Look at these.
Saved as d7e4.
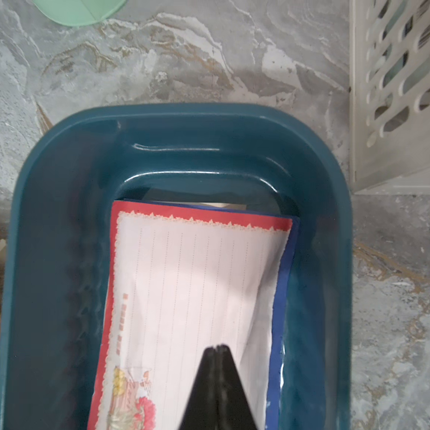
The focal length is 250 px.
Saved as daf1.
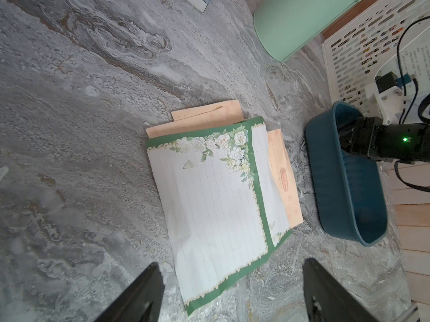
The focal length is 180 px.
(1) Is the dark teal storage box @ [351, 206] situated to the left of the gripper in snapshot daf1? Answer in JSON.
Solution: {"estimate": false}
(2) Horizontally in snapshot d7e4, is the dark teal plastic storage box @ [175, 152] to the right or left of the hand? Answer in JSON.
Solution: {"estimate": "left"}
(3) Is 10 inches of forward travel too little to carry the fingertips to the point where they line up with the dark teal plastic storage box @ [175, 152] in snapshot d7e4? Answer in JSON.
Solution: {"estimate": false}
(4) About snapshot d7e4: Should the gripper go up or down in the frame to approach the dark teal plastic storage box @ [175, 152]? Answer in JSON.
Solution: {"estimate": "up"}
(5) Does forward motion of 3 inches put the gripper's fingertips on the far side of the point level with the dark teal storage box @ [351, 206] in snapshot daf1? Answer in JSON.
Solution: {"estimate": false}
